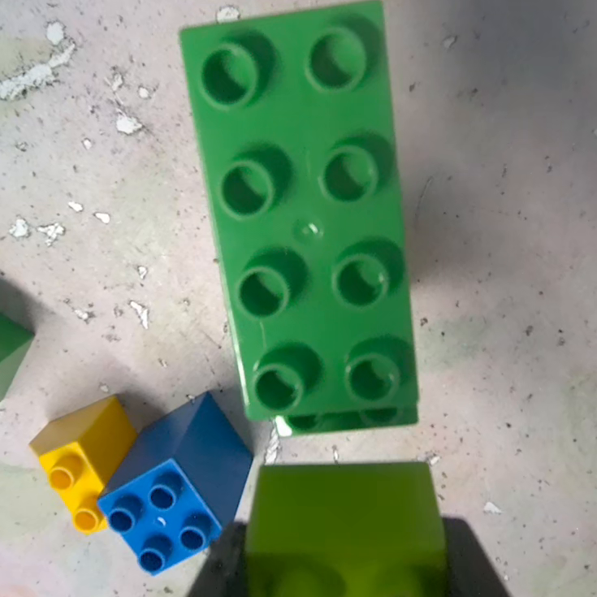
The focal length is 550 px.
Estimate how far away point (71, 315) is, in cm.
20.4
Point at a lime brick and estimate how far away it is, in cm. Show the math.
Pixel: (348, 511)
Endpoints: (248, 581), (447, 581)
Size in pixels = 447 - 248 = 199 px
Physical size: about 3.0 cm
Distance from the camera = focal length * physical size / size in pixels = 550 * 3.0 / 199 = 8.3 cm
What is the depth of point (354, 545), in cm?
8.2
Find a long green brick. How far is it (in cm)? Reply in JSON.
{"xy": [305, 208], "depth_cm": 8.9}
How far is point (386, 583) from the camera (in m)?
0.082
